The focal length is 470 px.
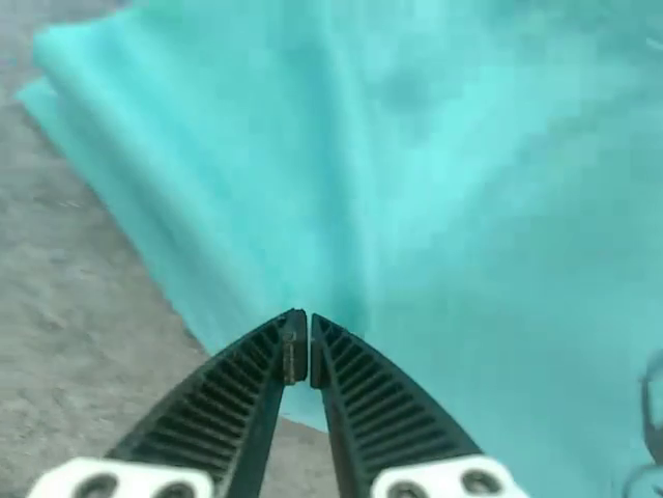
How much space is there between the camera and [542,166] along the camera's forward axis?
0.407 ft

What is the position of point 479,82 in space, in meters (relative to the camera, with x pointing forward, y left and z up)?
(0.115, -0.034, 0.041)

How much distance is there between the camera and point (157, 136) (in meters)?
0.12

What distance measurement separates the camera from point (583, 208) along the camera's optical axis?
0.422ft

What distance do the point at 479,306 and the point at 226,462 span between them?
0.291 feet

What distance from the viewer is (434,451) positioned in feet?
0.27

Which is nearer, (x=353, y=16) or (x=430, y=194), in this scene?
(x=353, y=16)

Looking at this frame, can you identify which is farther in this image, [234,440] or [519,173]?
[519,173]

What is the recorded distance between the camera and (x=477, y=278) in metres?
0.14

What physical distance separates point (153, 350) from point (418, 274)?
3.70 inches

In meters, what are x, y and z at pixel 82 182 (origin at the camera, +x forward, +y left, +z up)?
(0.132, 0.073, 0.019)

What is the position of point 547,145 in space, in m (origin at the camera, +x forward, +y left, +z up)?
(0.122, -0.053, 0.027)

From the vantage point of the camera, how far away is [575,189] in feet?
0.41

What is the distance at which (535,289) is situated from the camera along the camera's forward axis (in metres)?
0.14

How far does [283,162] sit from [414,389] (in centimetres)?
6.6

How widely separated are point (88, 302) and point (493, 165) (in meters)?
0.13

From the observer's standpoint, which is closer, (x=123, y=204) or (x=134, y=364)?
(x=123, y=204)

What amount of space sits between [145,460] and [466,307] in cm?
9.6

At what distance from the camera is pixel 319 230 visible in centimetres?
13.2

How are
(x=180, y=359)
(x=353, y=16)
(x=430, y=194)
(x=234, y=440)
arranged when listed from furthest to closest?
(x=180, y=359)
(x=430, y=194)
(x=353, y=16)
(x=234, y=440)

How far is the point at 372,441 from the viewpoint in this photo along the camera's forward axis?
3.38 inches

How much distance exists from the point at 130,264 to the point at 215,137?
52mm

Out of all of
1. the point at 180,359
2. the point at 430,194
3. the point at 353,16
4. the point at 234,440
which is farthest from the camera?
the point at 180,359
